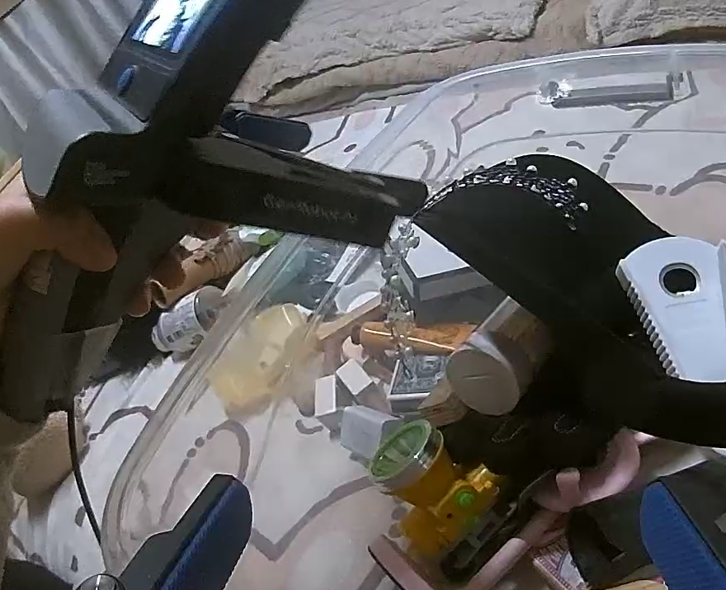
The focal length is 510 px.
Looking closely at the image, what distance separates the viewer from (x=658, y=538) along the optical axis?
90 mm

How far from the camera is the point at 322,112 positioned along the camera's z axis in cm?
102.7

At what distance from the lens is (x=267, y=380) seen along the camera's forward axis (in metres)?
0.52

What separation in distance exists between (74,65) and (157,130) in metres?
1.45

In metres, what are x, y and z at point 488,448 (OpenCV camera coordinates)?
(0.070, 0.087, 0.272)

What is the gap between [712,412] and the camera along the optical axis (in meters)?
0.19

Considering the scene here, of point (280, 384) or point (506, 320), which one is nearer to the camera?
point (506, 320)

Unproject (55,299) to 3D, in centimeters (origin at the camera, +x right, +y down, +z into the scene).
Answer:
(-12.0, -0.1, 17.2)

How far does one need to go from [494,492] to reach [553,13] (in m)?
0.82

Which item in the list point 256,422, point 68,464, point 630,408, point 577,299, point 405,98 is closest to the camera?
point 630,408

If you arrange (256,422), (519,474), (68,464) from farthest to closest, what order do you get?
(68,464)
(256,422)
(519,474)

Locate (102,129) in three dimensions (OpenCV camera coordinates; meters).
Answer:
(-0.079, -0.050, 0.132)

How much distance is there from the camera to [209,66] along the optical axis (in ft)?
0.47

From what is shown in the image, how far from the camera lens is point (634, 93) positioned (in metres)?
0.28

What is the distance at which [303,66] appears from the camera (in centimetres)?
101.3

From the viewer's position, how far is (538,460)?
25.3 centimetres

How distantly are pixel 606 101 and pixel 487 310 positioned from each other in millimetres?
205

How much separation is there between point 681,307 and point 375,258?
13.61 inches

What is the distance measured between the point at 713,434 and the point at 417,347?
26.2 centimetres

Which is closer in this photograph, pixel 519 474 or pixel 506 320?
pixel 519 474

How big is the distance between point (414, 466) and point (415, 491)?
15mm

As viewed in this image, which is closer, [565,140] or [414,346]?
[414,346]

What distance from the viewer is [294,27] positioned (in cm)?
103.2
